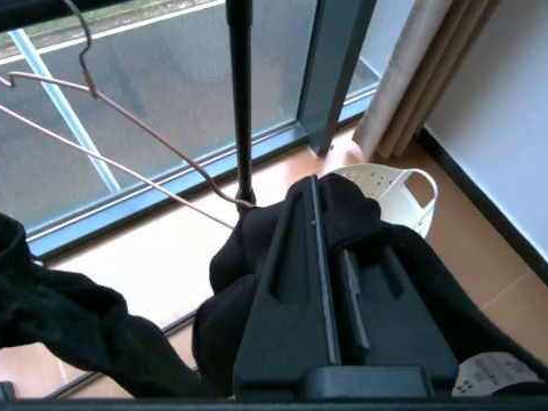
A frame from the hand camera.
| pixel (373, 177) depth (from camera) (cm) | 127 |
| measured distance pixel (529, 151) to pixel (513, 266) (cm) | 47 |
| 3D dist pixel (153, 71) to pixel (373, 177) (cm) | 77 |
